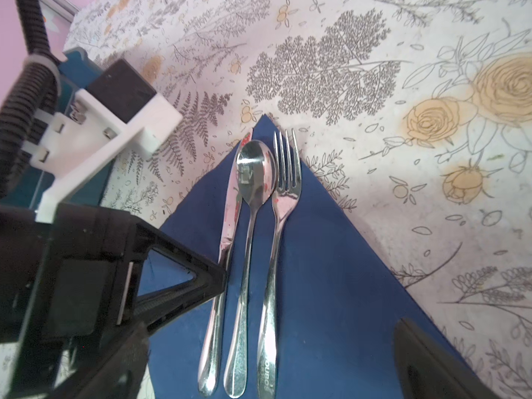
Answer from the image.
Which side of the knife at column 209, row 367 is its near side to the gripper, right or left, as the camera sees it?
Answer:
Right.
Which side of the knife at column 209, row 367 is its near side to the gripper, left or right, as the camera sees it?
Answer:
Right.
